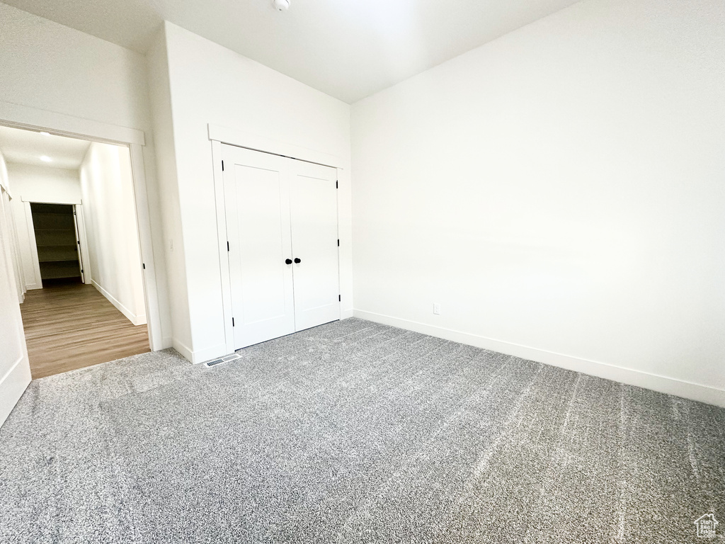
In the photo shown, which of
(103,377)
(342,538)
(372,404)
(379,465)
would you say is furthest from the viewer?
(103,377)

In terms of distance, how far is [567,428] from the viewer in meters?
1.75

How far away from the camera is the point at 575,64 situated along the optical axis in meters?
2.27

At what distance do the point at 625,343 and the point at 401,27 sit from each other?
3.24m

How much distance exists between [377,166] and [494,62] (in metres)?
1.59

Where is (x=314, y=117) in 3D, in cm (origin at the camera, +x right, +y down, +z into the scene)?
(-60, -191, 351)

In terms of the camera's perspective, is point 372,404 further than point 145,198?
No

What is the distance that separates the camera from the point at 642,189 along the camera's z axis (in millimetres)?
2107

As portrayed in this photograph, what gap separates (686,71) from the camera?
6.25 feet

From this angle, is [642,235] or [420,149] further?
[420,149]

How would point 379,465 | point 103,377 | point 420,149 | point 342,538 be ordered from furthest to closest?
point 420,149 > point 103,377 > point 379,465 > point 342,538

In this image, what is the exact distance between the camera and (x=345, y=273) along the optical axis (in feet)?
13.5

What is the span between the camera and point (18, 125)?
2209 mm

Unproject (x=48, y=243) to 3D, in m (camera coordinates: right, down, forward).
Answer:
(-9.09, -0.83, 8.19)

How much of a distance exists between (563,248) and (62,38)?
4548mm

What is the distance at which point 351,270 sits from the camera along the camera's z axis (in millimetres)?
4195

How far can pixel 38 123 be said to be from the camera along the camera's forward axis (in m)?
2.24

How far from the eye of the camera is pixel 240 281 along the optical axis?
9.83 ft

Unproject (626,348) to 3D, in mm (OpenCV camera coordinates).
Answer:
(2119, 610, 2268)

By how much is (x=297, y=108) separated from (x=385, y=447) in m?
3.50

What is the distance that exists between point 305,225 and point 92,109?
2139mm

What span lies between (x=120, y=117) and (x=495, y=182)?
3.60 m

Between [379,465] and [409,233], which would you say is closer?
[379,465]
